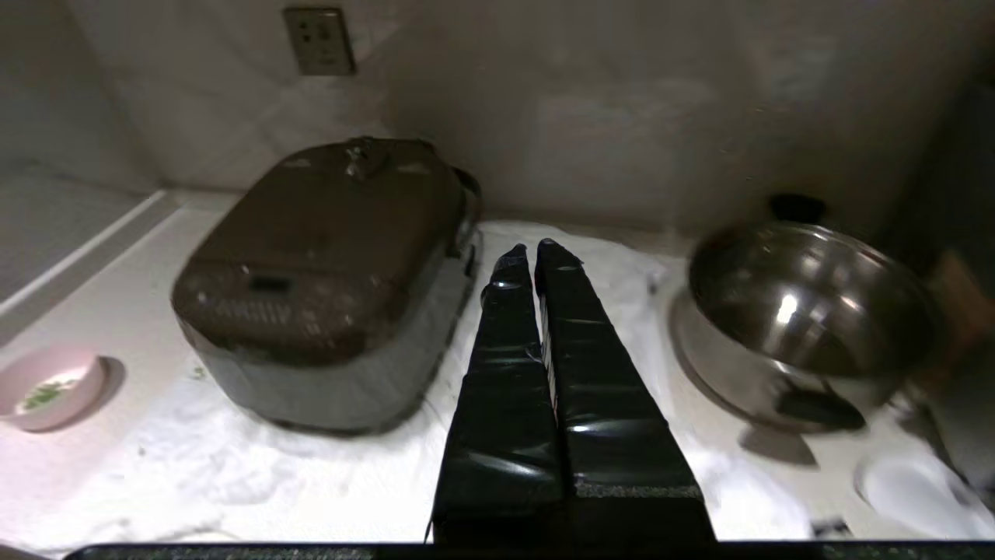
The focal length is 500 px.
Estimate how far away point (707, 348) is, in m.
0.54
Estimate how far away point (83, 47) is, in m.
0.80
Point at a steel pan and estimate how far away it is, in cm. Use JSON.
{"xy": [809, 311], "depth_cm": 61.9}
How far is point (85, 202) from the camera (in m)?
0.82
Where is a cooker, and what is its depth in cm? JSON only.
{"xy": [326, 281], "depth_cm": 46.3}
